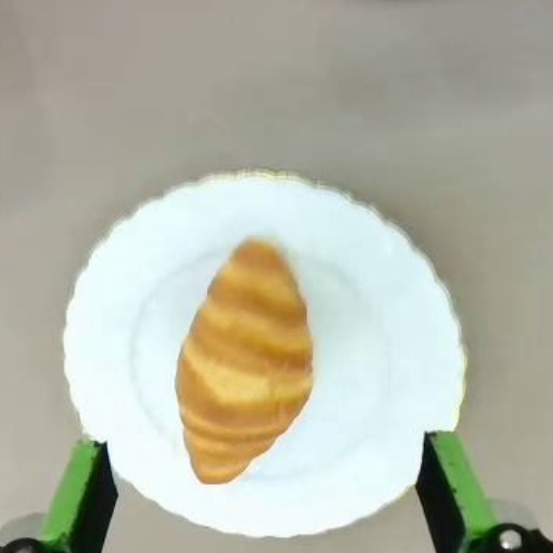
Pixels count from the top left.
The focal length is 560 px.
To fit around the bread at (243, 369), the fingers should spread 7 cm.
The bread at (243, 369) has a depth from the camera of 26 cm.
